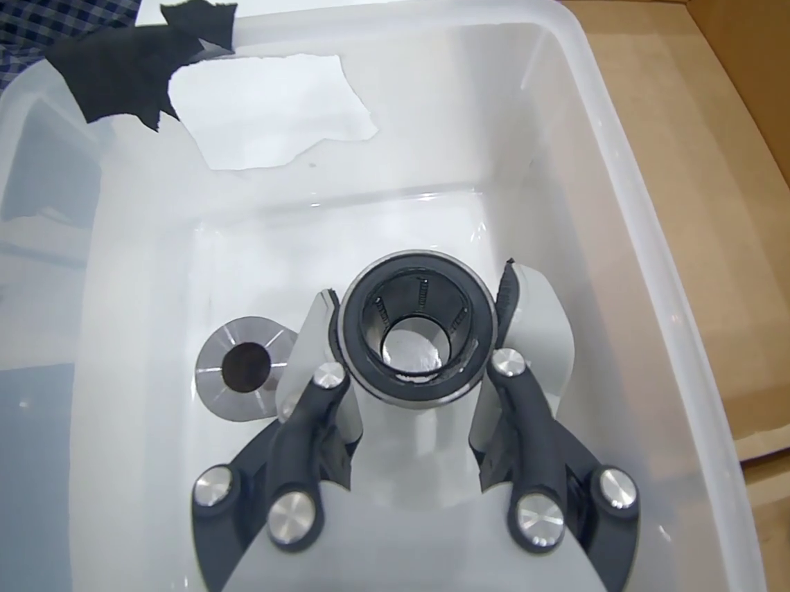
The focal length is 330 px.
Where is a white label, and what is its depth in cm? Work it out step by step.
Position in the image: (269, 111)
Endpoints: (184, 123), (355, 93)
Apparent size = √((355 − 184)² + (123 − 93)²) = 174 px
Actual size ≈ 7.0 cm
Distance = focal length × actual size ÷ apparent size = 330 × 7.0 ÷ 174 = 13.3 cm
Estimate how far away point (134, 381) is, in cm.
16.0
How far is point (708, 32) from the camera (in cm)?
24.2
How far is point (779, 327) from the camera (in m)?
0.177
